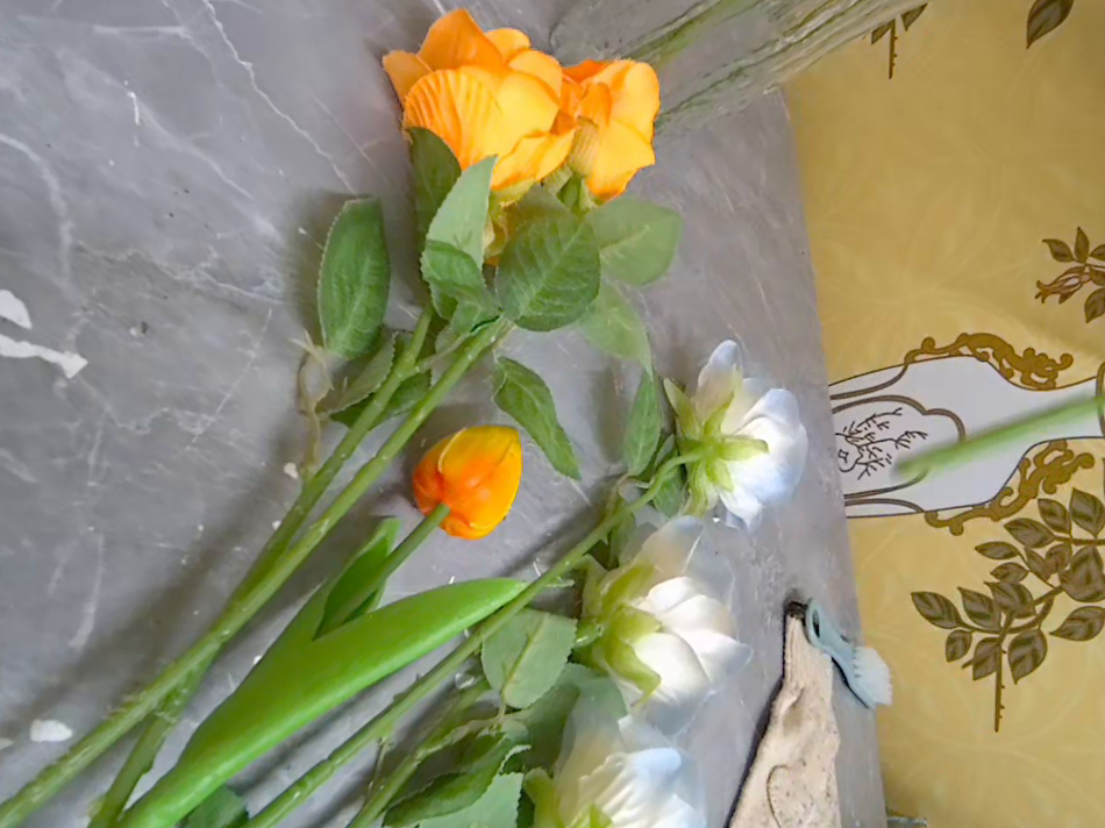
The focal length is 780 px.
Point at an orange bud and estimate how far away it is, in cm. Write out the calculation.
Pixel: (473, 468)
Endpoints: (412, 482), (519, 482)
Span in the image = 519 − 412 = 107 px
True span ≈ 3.7 cm
Distance from the camera = focal length × true span ÷ span in the image = 780 × 3.7 ÷ 107 = 27.0 cm
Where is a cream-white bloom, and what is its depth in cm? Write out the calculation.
Pixel: (745, 443)
Endpoints: (725, 341), (756, 518)
Span in the image = √((756 − 725)² + (518 − 341)²) = 180 px
True span ≈ 9.4 cm
Distance from the camera = focal length × true span ÷ span in the image = 780 × 9.4 ÷ 180 = 40.7 cm
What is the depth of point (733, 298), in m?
0.539
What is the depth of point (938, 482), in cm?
68.6
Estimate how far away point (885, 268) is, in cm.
72.5
